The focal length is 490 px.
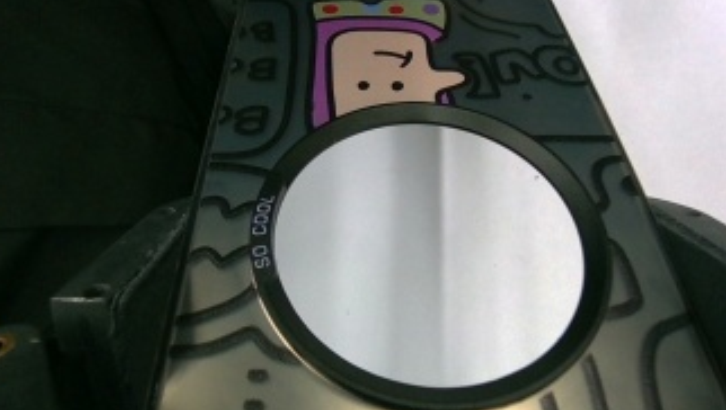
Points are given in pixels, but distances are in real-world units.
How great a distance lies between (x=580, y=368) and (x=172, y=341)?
2.14 inches

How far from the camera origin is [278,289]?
0.070 m

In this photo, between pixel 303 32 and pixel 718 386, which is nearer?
pixel 718 386

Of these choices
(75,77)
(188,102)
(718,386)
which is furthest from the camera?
(188,102)

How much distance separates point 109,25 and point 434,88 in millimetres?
218

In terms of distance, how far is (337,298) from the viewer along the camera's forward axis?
69mm

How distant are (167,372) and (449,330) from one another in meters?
0.037

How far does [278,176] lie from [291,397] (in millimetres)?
33

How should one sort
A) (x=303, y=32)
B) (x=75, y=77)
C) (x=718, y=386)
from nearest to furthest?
1. (x=718, y=386)
2. (x=303, y=32)
3. (x=75, y=77)

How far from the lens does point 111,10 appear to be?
246mm

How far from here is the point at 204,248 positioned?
0.240ft

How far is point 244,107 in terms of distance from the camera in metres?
0.087

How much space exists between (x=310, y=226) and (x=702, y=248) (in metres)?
0.058

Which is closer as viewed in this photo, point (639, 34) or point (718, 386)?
point (718, 386)

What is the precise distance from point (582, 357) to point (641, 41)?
0.185 m

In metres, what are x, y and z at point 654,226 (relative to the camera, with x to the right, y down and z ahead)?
(0.046, 0.003, 0.077)

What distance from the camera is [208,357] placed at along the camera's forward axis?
0.214 feet

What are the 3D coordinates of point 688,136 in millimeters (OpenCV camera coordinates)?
(130, -28, 191)

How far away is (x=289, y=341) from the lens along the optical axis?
0.066m

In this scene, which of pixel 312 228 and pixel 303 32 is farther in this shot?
pixel 303 32

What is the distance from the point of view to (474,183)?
0.078 metres

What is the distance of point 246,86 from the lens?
0.089m

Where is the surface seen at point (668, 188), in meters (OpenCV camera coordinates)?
(0.119, -0.007, 0.186)
